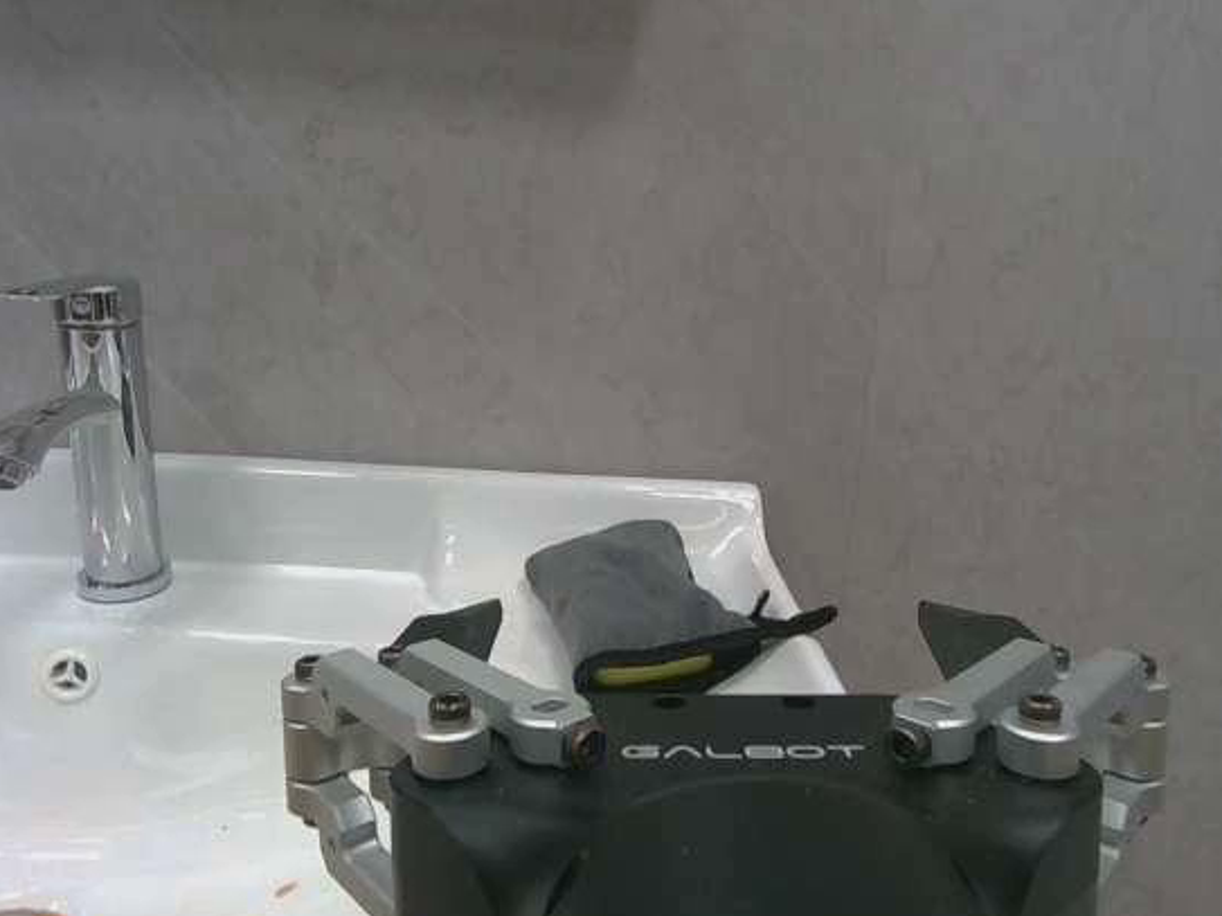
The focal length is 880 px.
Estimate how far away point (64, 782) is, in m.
0.480
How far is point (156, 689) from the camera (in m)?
0.488
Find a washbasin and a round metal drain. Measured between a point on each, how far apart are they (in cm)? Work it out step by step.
Washbasin: pixel (122, 770), depth ~ 48.4 cm
Round metal drain: pixel (66, 678), depth ~ 48.3 cm
Offset in the image plane ~ 6.0 cm
Depth offset = 48.4 - 48.3 = 0.1 cm
Total distance = sqrt(offset in the image plane**2 + depth offset**2) = sqrt(6.0**2 + 0.1**2) = 6.0 cm
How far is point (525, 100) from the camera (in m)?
0.565
